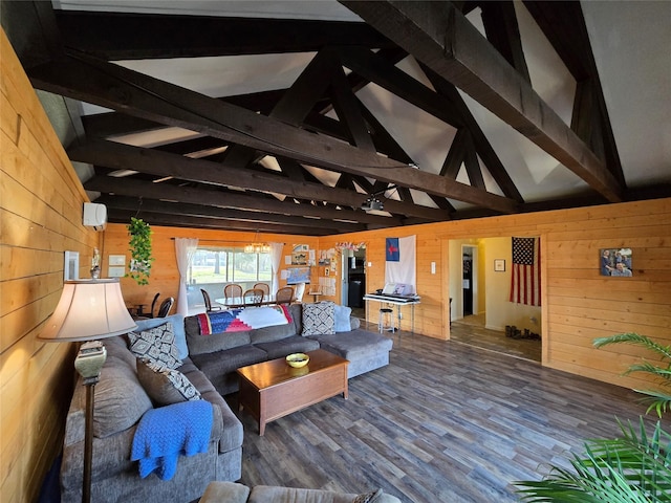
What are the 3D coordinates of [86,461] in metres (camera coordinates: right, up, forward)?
(-1.24, -1.05, 1.37)

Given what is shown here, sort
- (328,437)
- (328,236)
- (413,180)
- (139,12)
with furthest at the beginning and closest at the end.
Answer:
(328,236) > (413,180) > (328,437) > (139,12)

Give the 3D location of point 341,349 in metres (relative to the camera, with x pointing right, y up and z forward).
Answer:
(0.08, -1.28, 3.58)

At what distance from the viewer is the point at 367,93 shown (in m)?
3.62

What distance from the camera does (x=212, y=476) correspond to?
183cm

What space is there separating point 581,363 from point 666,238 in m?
1.85

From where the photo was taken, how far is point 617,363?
3496 mm

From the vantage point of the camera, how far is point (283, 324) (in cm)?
404

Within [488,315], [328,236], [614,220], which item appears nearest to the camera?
[614,220]

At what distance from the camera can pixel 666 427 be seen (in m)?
2.70

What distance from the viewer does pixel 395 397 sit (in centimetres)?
313

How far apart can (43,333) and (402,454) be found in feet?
8.05

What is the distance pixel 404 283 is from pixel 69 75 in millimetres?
5840

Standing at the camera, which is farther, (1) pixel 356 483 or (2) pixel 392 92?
(2) pixel 392 92

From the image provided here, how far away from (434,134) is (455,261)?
389cm

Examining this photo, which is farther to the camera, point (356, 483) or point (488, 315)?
point (488, 315)

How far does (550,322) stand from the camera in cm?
410

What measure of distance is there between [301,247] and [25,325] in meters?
7.55

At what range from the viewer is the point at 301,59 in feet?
7.97

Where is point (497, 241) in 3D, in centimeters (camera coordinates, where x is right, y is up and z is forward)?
(376, 23, 638)

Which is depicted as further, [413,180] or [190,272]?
[190,272]

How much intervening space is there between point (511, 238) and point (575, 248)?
221cm

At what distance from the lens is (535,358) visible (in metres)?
4.39
